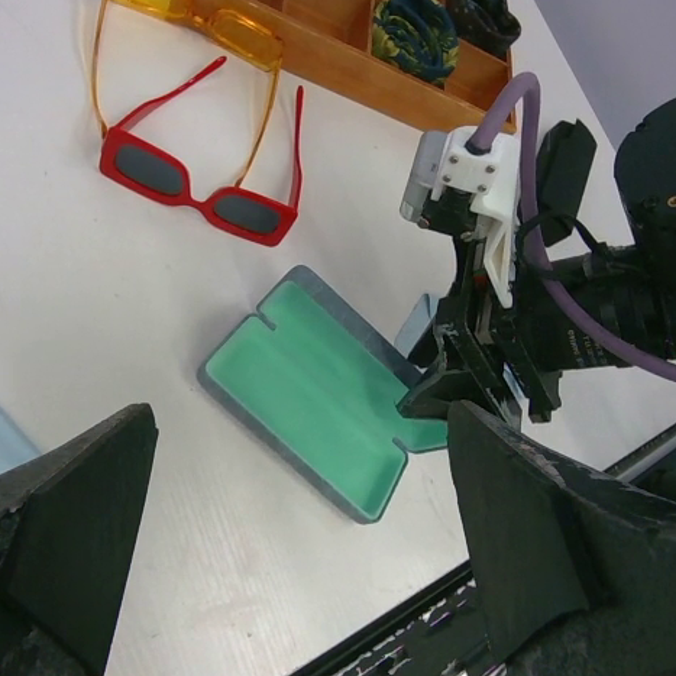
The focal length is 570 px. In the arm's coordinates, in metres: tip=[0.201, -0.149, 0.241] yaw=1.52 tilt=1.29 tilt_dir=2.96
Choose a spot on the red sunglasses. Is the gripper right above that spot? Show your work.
Red sunglasses: at (246, 213)
Spot straight below the gripper: (145, 499)
Gap right in the image ≈ 0.050 m
Gap up in the image ≈ 0.204 m
Image right, in the arm's axes = (cos(yaw), sin(yaw)) = (cos(1.52), sin(1.52)) = (0.051, 0.999)
Image up, in the arm's axes = (-sin(yaw), cos(yaw)) = (-0.999, 0.051)
Move = gap right · image right + gap up · image up = 0.050 · (0.051, 0.999) + 0.204 · (-0.999, 0.051) = (-0.201, 0.060) m
Target = tip + move = (0.201, -0.149) + (-0.201, 0.060) = (0.000, -0.089) m
Distance to move = √((-0.201)² + 0.060²) = 0.210 m
Lined up (within 0.02 m)? 0.210 ≥ 0.02, so no
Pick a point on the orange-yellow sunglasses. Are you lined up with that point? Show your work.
Orange-yellow sunglasses: at (248, 39)
Spot straight below the gripper: (145, 499)
Gap right in the image ≈ 0.044 m
Gap up in the image ≈ 0.377 m
Image right, in the arm's axes = (cos(yaw), sin(yaw)) = (cos(1.52), sin(1.52)) = (0.051, 0.999)
Image up, in the arm's axes = (-sin(yaw), cos(yaw)) = (-0.999, 0.051)
Move = gap right · image right + gap up · image up = 0.044 · (0.051, 0.999) + 0.377 · (-0.999, 0.051) = (-0.374, 0.063) m
Target = tip + move = (0.201, -0.149) + (-0.374, 0.063) = (-0.173, -0.086) m
Distance to move = √((-0.374)² + 0.063²) = 0.379 m
Lined up (within 0.02 m)? 0.379 ≥ 0.02, so no
